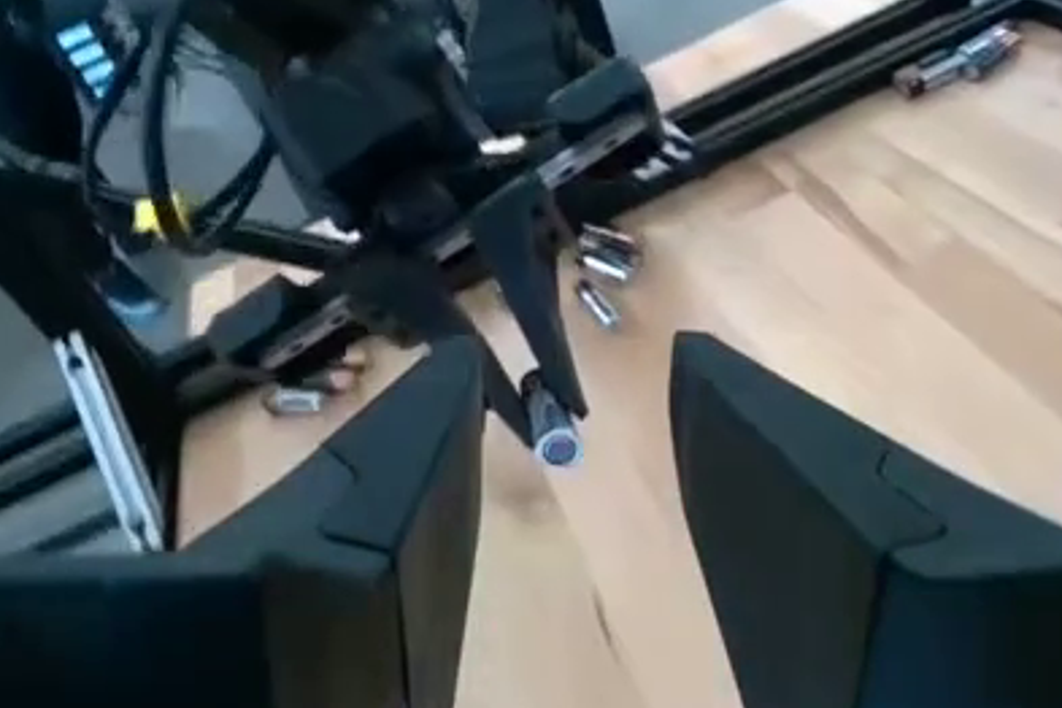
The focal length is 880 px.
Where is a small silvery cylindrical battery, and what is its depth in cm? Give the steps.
Position in the image: (555, 425)
Endpoints: (550, 393), (560, 465)
Size in the image = √((560 − 550)² + (465 − 393)²) = 73 px
Actual size ≈ 2.4 cm
Distance from the camera = focal length × actual size ÷ size in the image = 880 × 2.4 ÷ 73 = 28.9 cm
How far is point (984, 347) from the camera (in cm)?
46.4
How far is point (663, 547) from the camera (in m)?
0.440
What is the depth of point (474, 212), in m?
0.309
